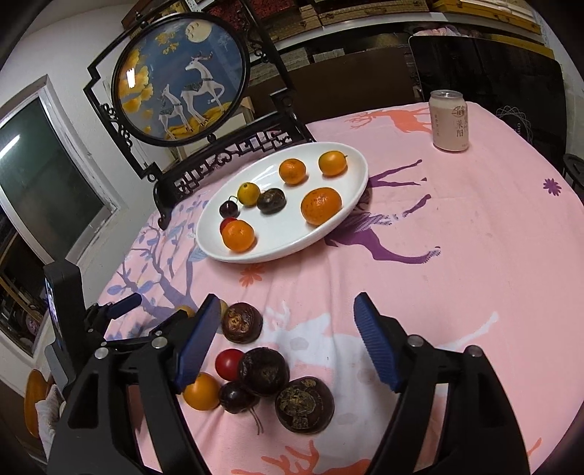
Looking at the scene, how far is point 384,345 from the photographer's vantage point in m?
0.077

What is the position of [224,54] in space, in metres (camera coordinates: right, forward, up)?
(-0.126, 0.317, 0.359)

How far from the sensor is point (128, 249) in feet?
3.573

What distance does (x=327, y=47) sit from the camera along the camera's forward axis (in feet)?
2.599

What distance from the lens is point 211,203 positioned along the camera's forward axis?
1.175 feet

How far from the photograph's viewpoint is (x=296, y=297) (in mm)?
208

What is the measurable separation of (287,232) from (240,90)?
1.061 ft

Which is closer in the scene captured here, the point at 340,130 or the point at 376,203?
the point at 376,203

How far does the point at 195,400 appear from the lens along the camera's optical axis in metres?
0.138

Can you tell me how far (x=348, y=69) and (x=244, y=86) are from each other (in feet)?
2.400

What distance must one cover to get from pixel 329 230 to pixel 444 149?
0.807 feet

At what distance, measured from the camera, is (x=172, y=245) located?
14.97 inches

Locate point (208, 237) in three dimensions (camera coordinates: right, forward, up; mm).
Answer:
(-113, 303, 1)

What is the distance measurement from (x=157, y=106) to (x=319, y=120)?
86.6 cm

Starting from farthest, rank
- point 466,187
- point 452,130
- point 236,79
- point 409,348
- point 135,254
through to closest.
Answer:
point 135,254 → point 236,79 → point 452,130 → point 466,187 → point 409,348

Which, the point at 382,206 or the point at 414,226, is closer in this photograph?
the point at 414,226

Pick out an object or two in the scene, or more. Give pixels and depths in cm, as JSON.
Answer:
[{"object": "white oval plate", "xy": [281, 217], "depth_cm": 29.6}, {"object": "round panel", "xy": [180, 79], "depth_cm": 32.7}, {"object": "biggest", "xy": [321, 205], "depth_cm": 22.9}, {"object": "pink printed tablecloth", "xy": [456, 255], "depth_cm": 16.4}]

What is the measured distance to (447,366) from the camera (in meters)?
0.061
